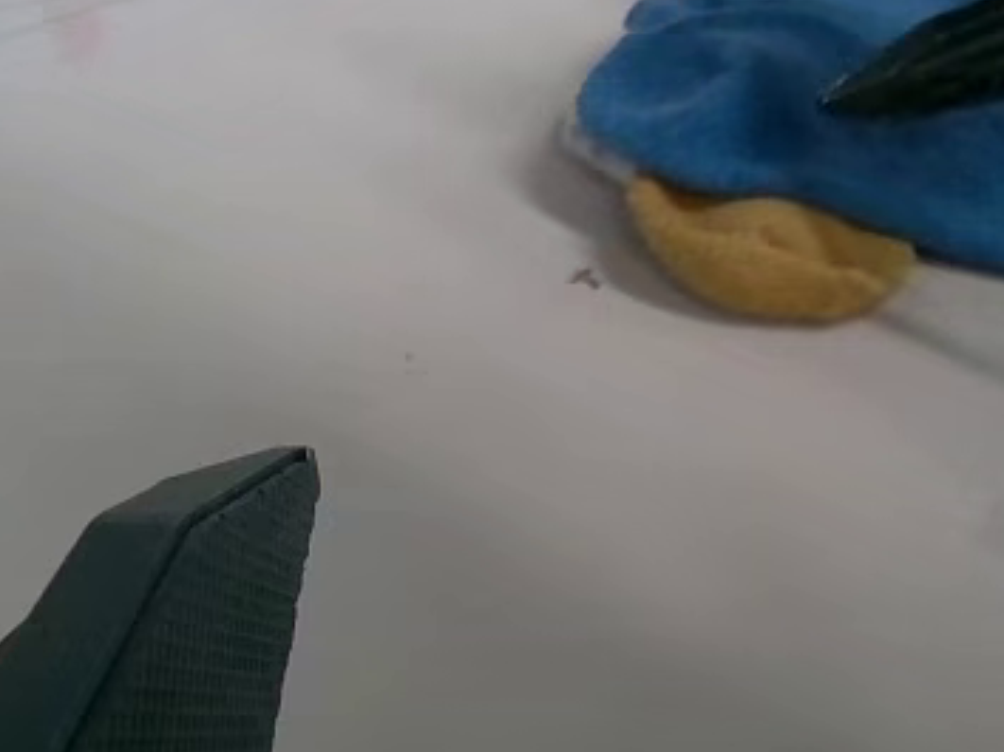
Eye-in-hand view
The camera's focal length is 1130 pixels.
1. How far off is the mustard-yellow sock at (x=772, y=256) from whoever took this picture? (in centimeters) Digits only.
25.2
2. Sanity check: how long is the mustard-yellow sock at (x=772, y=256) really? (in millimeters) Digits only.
64
